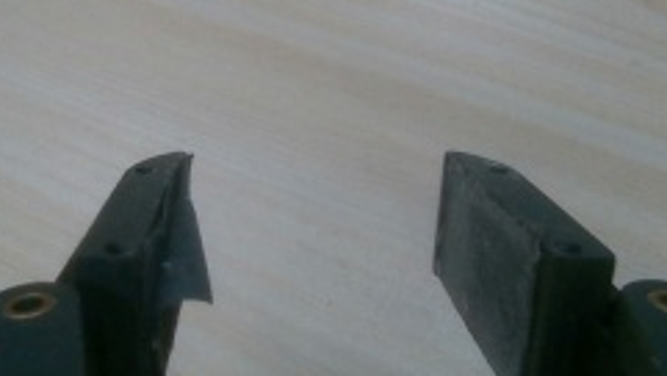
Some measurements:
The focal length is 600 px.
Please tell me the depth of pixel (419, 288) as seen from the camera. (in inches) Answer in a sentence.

The z-distance from the camera to pixel (419, 288) is 7.2 in.

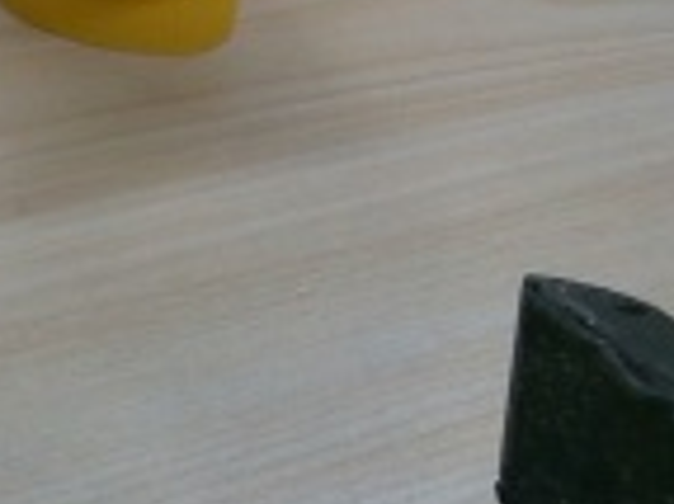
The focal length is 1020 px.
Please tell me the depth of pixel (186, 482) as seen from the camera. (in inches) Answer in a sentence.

The z-distance from the camera to pixel (186, 482) is 5.9 in.

